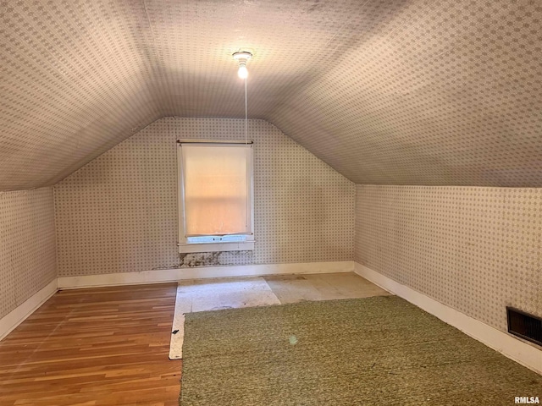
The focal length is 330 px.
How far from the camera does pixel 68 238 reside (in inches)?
144

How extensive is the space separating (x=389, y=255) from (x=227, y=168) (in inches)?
82.1

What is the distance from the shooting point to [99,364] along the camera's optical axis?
2.14 meters

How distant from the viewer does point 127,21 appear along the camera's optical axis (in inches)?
59.8

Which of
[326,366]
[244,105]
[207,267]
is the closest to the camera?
[326,366]

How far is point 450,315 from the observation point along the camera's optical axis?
265cm

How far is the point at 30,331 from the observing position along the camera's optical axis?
2.63 m

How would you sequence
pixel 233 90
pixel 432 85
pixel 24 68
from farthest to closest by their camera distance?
pixel 233 90 → pixel 432 85 → pixel 24 68

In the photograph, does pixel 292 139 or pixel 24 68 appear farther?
pixel 292 139

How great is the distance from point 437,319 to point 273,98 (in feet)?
7.80

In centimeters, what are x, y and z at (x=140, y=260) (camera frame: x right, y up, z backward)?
(-152, -68, -383)

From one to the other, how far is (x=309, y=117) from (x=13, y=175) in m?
2.43

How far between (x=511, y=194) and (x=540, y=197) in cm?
19

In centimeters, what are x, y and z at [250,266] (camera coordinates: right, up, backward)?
(-26, -79, -411)

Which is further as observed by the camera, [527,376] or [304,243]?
[304,243]

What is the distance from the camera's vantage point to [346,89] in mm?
2240

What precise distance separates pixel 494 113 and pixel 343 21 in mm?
856

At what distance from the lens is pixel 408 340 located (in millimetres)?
2373

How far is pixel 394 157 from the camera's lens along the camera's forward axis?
9.15ft

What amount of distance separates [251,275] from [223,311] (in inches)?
45.8

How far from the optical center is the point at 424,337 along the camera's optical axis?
2.41m

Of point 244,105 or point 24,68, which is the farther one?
point 244,105

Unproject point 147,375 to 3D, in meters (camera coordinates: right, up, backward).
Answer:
(-0.76, -1.06, -2.02)
